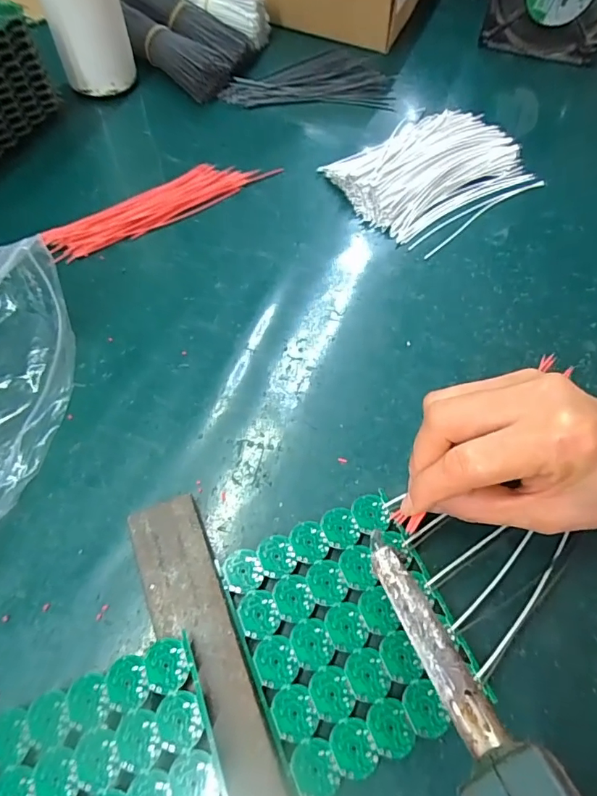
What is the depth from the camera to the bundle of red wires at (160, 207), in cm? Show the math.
Edge pixels: (56, 262), (276, 169)
Real span across the view ≈ 19.1 cm
Span in the image = √((276 - 56)² + (262 - 169)²) = 239 px
Focal length ≈ 480 px
Distance from the camera = focal length × real span / span in the image = 480 × 19.1 / 239 = 38.4 cm
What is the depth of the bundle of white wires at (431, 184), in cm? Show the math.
Edge pixels: (362, 221), (504, 131)
Real span across the view ≈ 14.0 cm
Span in the image = √((504 - 362)² + (221 - 131)²) = 168 px
Distance from the camera = focal length × real span / span in the image = 480 × 14.0 / 168 = 40.0 cm
